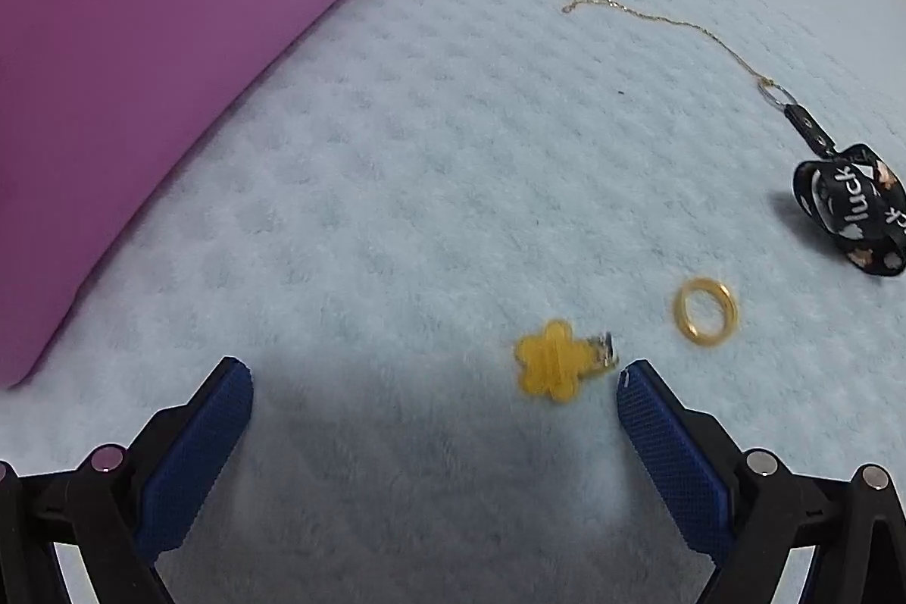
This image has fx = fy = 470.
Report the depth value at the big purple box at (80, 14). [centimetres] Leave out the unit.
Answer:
8.2
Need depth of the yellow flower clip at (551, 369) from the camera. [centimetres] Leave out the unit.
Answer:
11.1
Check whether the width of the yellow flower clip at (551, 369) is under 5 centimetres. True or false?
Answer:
true
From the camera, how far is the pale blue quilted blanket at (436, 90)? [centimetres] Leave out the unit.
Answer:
18.2
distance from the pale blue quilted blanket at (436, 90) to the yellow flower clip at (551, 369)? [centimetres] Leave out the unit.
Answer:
11.9
